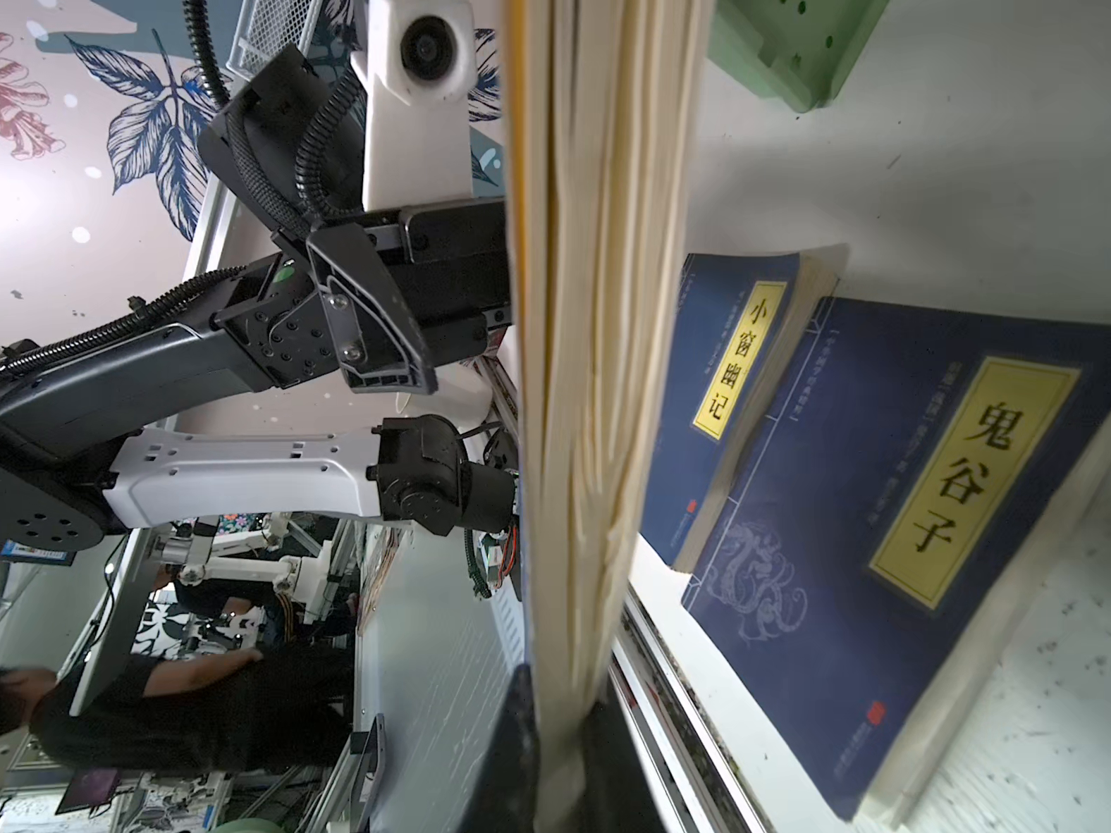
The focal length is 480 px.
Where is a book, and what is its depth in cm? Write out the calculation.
Position in the image: (945, 427)
Opposite edges: (770, 719), (1005, 317)
Span in pixels = √((1005 - 770)² + (719 - 317)²) = 466 px
Real span ≈ 18.3 cm
Depth = focal length · real span / span in pixels = 480 · 18.3 / 466 = 18.8 cm
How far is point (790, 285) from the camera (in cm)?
26.4
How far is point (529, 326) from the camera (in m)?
0.064
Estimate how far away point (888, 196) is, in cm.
25.3
